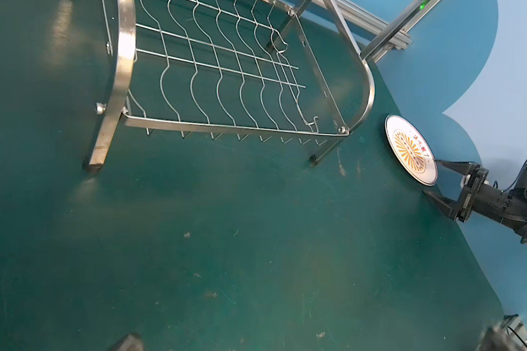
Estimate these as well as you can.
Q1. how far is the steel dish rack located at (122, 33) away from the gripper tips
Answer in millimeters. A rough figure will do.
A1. 222

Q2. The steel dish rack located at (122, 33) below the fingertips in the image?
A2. no

